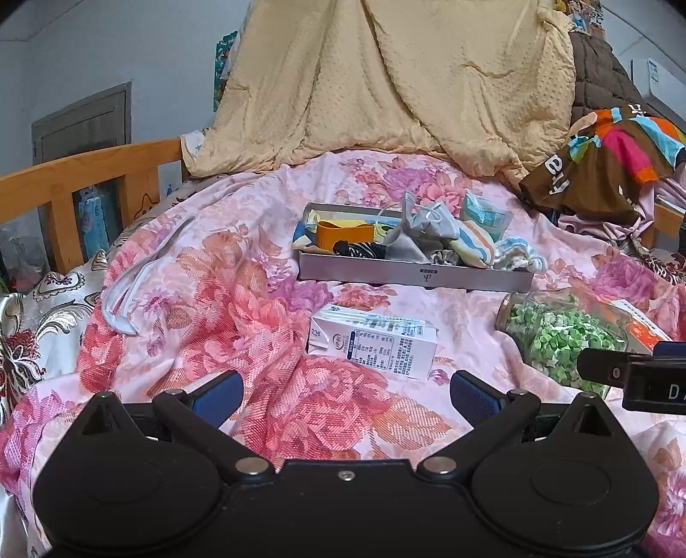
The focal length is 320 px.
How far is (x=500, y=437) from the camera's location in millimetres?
69

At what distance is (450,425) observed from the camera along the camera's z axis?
0.678 ft

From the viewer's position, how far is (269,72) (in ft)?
3.018

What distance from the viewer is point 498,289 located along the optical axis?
43.9cm

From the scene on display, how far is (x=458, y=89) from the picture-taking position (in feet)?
2.884

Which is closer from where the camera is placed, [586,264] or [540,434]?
[540,434]

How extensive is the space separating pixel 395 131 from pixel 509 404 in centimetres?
84.5

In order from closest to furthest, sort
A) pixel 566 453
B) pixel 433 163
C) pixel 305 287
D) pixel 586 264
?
pixel 566 453 → pixel 305 287 → pixel 586 264 → pixel 433 163

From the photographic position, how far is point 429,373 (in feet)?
0.882

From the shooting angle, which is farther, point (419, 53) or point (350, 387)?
point (419, 53)

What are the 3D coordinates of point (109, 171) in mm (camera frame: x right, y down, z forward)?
(-403, -210, 402)

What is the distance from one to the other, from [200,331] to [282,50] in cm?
115.7

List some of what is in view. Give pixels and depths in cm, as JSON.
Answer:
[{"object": "grey metal tray", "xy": [411, 274], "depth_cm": 41.6}, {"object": "yellow quilt", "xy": [385, 85], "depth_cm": 86.2}, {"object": "white milk carton", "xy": [373, 342], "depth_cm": 27.3}, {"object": "wooden bed rail", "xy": [85, 179], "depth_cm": 34.8}]

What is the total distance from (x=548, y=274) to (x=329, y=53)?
0.899 meters

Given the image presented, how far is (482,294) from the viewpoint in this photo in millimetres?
433

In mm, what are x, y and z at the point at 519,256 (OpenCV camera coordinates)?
(251, -58, 420)

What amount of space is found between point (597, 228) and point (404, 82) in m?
0.713

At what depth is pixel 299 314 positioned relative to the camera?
0.324 metres
